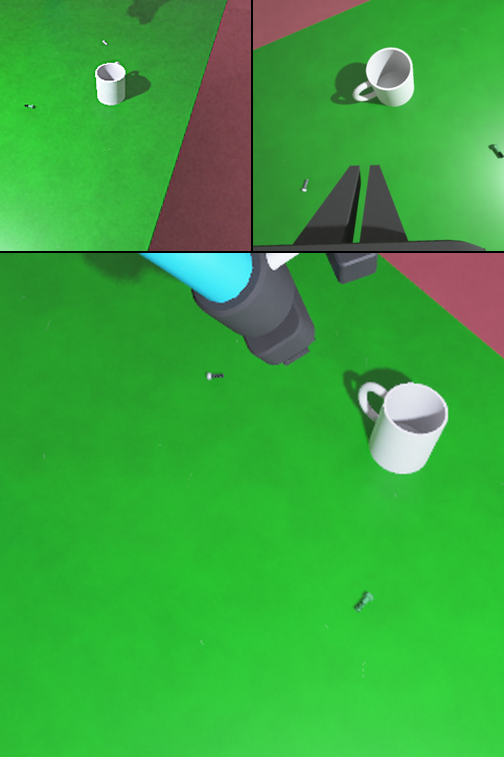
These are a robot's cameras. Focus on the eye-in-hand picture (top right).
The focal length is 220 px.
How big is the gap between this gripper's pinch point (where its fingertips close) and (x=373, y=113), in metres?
0.287

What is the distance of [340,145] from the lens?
405mm

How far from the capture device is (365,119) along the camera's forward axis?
1.337 ft

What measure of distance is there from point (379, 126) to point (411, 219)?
0.542 ft

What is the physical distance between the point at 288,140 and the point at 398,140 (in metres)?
0.209

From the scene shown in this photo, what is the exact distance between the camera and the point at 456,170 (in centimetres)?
35.7

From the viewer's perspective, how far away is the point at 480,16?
41.5 centimetres

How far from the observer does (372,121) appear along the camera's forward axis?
40.4 cm

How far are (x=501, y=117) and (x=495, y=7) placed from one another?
8.73 inches

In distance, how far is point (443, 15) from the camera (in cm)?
43.0

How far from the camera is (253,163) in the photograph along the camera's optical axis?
427 mm

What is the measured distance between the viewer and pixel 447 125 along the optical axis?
14.86 inches

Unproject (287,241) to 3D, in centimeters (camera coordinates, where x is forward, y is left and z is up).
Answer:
(38.1, 15.3, -19.7)

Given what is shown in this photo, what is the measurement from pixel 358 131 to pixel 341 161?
6.1cm

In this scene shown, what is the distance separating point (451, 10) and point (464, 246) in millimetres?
472

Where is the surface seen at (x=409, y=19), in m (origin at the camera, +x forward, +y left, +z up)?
(0.442, -0.063, 0.215)

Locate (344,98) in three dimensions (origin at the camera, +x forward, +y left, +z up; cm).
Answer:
(42.6, 6.5, 5.2)

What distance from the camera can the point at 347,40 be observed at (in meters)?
0.455

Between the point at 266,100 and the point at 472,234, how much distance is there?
44.7 cm
